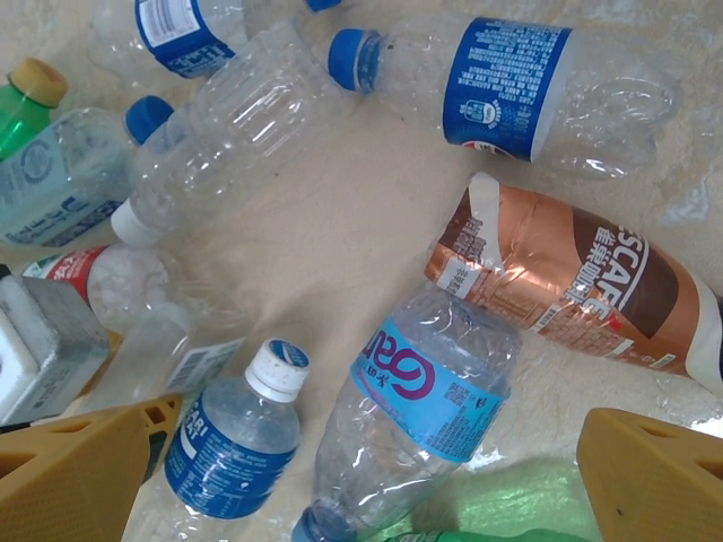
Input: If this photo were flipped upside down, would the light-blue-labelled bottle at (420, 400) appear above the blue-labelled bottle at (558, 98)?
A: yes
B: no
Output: A: yes
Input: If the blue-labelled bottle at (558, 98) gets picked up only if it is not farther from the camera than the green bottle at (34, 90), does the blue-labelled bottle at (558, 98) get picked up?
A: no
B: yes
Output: B: yes
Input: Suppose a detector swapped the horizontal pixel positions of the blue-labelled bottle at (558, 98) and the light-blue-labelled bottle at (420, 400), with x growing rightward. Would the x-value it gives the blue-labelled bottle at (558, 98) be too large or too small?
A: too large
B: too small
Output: B: too small
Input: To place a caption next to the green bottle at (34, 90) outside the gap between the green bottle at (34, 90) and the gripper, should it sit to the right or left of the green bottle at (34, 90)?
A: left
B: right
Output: A: left
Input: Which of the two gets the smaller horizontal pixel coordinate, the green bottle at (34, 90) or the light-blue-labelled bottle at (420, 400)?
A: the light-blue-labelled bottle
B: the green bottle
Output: B: the green bottle
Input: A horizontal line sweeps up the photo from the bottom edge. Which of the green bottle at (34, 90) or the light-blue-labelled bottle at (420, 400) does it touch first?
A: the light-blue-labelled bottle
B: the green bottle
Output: A: the light-blue-labelled bottle
